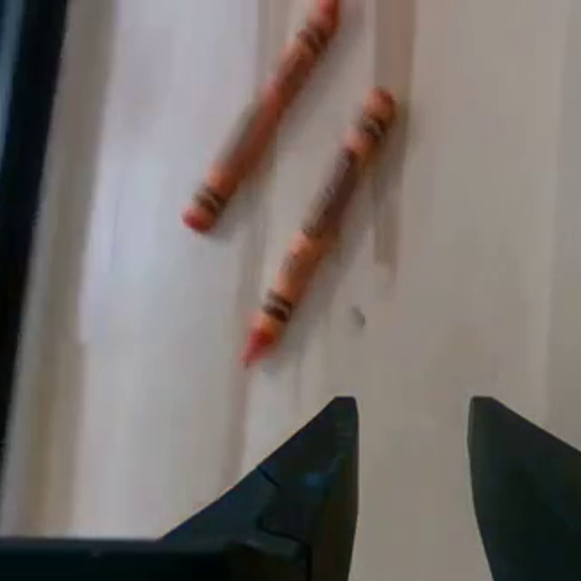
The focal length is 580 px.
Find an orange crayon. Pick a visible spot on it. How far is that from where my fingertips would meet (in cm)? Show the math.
Where the fingertips would meet: pixel (420, 427), depth ≈ 11.0 cm
Orange crayon: pixel (317, 235), depth ≈ 17.4 cm
Ahead = object depth − fingertip depth = 17.4 − 11.0 = 6.4 cm
Right of the fingertips ≈ -2.5 cm
Down from the fingertips ≈ -4.6 cm
Straight-line distance = √(ahead² + right² + down²) = √(6.4² + (-2.5)² + (-4.6)²) = 8.3 cm
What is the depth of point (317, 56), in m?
0.184
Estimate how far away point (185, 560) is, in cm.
3.4
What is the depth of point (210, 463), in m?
0.180
